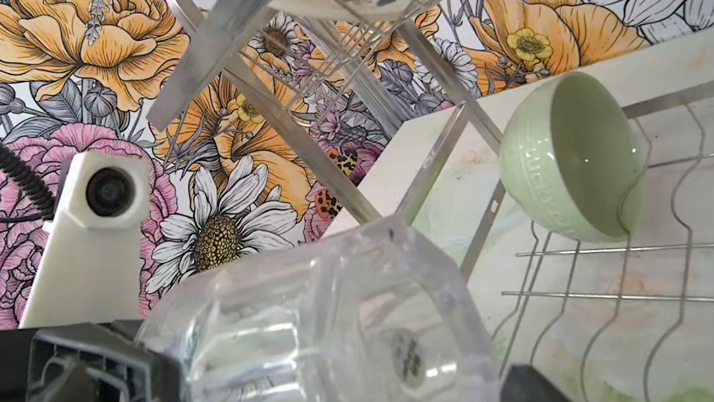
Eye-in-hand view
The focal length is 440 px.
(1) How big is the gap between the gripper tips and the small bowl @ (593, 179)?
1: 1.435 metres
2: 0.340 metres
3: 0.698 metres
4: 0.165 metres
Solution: 2
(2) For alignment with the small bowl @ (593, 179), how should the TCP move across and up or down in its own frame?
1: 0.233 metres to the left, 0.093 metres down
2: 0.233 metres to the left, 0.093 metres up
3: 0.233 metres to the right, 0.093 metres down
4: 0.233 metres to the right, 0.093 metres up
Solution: 3
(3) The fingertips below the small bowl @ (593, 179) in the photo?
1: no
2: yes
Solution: 2
